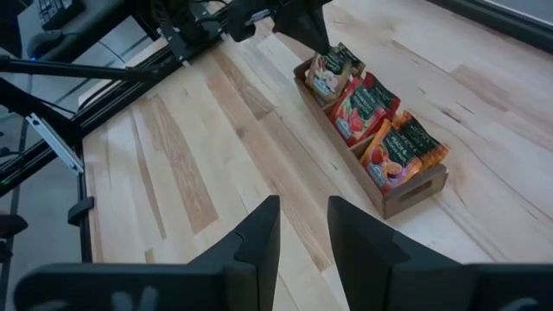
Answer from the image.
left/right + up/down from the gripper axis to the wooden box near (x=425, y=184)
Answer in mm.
right: 143 millimetres, then down: 73 millimetres
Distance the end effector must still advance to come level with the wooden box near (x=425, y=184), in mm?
168 millimetres
